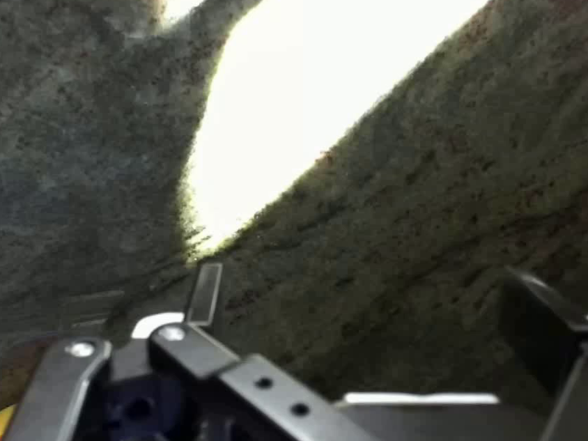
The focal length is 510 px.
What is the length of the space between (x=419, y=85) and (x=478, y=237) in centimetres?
12.8

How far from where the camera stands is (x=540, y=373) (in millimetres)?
138

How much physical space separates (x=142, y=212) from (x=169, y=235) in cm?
2.3

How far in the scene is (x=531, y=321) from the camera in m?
0.14

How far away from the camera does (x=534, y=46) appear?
358 millimetres

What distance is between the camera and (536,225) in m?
0.41

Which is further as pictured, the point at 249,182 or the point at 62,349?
the point at 249,182

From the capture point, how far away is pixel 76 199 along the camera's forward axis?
0.30 m

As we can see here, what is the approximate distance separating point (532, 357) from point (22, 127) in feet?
0.88

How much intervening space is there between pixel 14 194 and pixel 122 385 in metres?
0.22

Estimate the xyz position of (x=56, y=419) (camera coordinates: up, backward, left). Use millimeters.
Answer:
(-34, -85, 41)

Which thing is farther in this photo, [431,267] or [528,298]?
[431,267]

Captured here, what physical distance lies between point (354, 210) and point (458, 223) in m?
0.09

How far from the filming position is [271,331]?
1.193 ft

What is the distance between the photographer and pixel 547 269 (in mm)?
427

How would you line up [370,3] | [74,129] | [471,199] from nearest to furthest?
[74,129]
[370,3]
[471,199]

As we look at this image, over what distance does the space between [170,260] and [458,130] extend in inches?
8.45

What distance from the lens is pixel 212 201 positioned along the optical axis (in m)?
0.32

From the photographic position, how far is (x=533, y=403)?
473 millimetres

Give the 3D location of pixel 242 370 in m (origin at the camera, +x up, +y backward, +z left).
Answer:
(-0.028, -0.094, 0.010)

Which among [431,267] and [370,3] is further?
[431,267]

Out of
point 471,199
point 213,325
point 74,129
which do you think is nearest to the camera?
point 213,325

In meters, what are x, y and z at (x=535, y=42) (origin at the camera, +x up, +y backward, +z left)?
(0.119, -0.358, -0.162)
